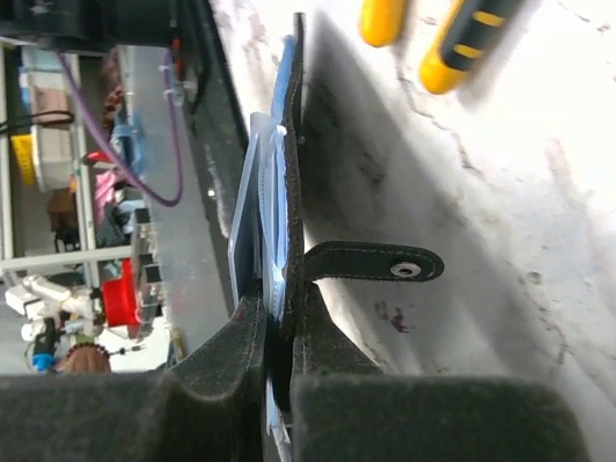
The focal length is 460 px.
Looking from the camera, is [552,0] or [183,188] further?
[183,188]

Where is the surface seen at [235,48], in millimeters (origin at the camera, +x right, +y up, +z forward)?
(-51, 129, 320)

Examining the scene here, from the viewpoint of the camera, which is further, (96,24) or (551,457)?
(96,24)

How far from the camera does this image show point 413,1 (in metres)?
0.152

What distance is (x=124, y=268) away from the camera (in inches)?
41.90

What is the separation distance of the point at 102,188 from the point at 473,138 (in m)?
2.280

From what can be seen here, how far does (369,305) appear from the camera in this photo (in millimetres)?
198

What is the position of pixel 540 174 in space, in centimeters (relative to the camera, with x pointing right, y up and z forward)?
(6.0, 1.5, 11.6)

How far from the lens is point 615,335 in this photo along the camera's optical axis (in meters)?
0.103

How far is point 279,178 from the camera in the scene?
4.78 inches

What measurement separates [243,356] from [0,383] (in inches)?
2.20

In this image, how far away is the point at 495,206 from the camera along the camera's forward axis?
0.429 feet

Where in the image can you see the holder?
(298, 173)

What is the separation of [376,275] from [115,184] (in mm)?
2209

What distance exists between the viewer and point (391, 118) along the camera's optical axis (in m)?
0.170

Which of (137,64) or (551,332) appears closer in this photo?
(551,332)

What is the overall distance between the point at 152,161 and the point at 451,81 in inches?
27.13

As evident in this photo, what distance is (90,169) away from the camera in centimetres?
217.1
